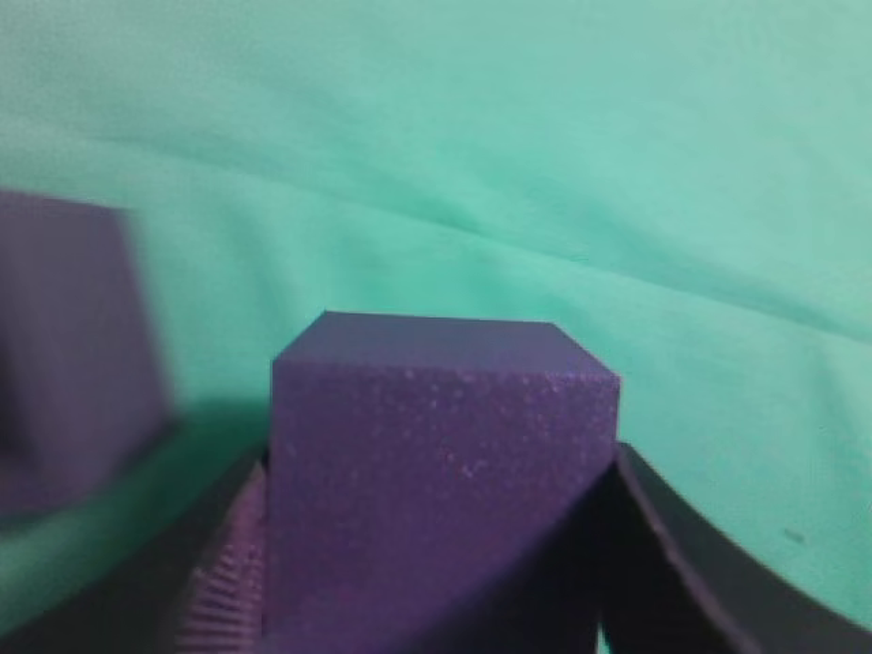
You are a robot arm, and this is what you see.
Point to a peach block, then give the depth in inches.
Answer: I can't find the peach block in this picture.
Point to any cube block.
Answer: (436, 465)
